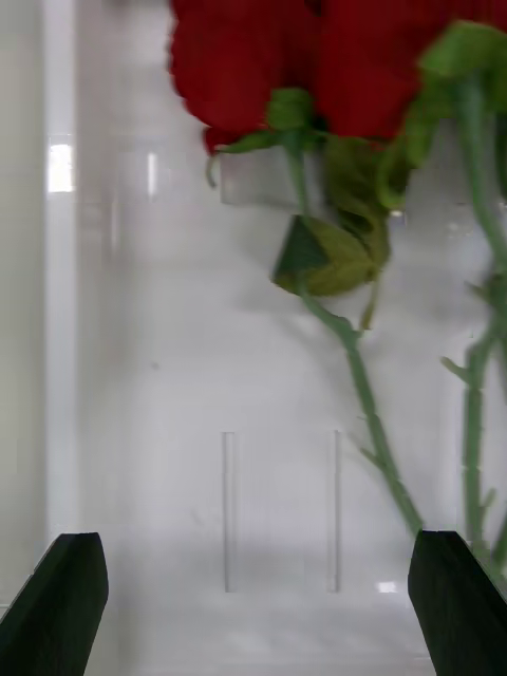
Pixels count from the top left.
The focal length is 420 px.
Find the distance between pixel (195,436) and the camera. No need to be exact.
7 inches
I want to know how far pixel (109,543) is from the camera. No need to be exact.
8 inches
What distance is pixel (229,536) from the camera at? No need to be exact.
7 inches
Where along the depth axis is pixel (151,71), counting from the camera? No need to be exact.
7 inches
I'd like the distance from the camera to pixel (16,491). No need to be exact.
8 inches
